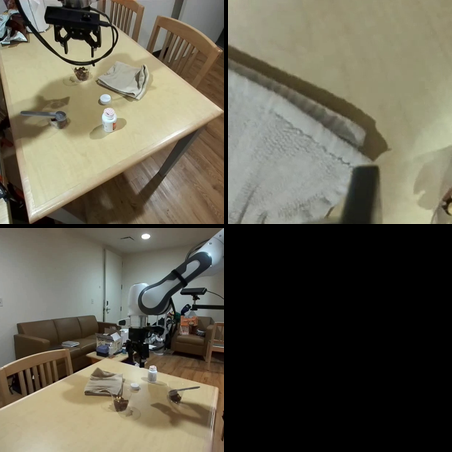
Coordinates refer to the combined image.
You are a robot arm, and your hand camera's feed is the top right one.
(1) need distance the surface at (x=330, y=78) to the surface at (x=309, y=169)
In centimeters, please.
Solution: 5.5
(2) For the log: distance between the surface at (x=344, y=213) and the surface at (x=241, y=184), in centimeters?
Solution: 22.2
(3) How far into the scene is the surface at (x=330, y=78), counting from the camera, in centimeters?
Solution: 32.3
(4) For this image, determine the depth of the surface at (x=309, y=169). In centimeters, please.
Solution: 32.0
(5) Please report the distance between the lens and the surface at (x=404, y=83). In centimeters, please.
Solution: 32.2
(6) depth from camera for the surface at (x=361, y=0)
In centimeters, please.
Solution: 30.6
